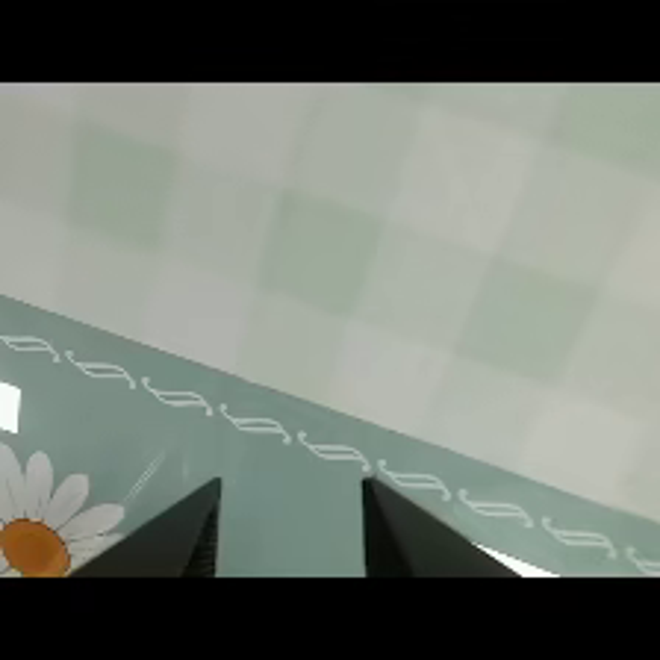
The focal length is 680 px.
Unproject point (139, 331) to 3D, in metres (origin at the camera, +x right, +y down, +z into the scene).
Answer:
(-0.063, -0.015, 0.291)

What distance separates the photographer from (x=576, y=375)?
25.6cm

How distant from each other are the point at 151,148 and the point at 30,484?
0.181m

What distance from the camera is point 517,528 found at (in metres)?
0.284

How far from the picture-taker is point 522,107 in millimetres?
224

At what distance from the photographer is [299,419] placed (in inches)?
11.43

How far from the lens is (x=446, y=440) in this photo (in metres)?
0.279

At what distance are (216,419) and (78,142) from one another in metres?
0.127

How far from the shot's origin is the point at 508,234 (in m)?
0.241

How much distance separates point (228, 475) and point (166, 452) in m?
0.031

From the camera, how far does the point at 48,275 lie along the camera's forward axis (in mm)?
289

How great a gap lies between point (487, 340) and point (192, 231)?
122 mm

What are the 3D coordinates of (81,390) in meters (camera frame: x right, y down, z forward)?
(-0.094, 0.011, 0.309)

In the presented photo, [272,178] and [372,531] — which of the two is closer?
[372,531]

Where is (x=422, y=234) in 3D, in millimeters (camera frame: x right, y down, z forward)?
(50, -49, 248)

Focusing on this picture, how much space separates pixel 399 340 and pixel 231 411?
0.081m

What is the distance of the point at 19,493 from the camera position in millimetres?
342

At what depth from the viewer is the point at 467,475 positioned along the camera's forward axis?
280 mm

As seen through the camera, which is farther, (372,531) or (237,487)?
(237,487)
